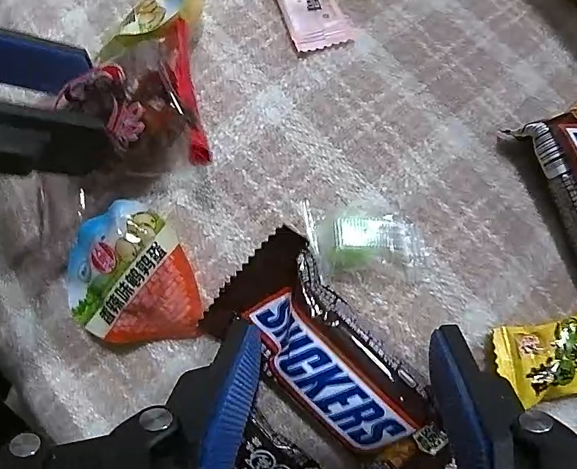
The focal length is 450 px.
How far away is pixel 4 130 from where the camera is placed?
91 mm

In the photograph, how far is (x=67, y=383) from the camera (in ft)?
0.442

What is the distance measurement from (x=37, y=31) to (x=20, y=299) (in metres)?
0.113

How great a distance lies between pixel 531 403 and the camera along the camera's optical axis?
0.366ft

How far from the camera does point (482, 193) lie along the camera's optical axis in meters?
0.134

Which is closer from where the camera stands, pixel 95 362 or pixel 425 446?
pixel 425 446

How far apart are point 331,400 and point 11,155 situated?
0.328 feet

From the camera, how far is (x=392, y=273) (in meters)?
0.132

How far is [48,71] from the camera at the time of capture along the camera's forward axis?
126 mm

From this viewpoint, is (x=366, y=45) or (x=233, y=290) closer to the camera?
(x=233, y=290)

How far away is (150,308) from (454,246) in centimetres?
9.2

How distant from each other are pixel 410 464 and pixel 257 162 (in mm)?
101

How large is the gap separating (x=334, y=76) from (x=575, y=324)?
0.368 ft

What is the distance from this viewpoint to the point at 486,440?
69 mm

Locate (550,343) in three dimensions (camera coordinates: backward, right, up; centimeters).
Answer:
(-11.6, 7.7, -3.3)

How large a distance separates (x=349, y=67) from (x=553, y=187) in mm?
78

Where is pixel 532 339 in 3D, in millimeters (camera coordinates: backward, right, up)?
(-117, 71, -32)

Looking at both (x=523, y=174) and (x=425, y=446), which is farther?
(x=523, y=174)

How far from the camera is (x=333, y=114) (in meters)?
0.142

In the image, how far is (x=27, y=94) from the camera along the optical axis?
149 millimetres

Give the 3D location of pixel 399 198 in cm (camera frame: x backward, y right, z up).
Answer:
(-13.5, 3.4, 1.1)
